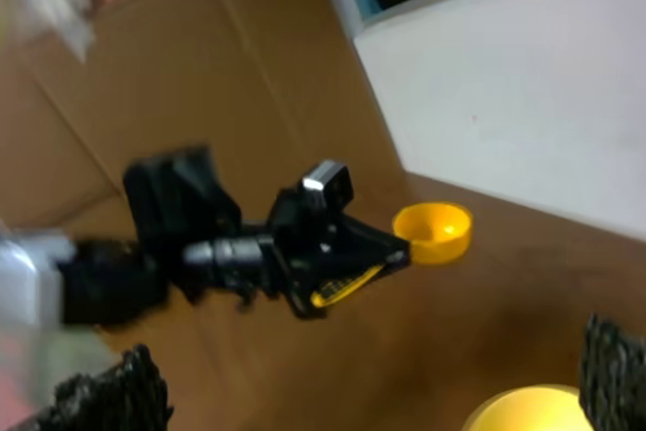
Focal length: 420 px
Measured from the fingertips, the pale yellow bowl near (432, 225) is 290 millimeters away.
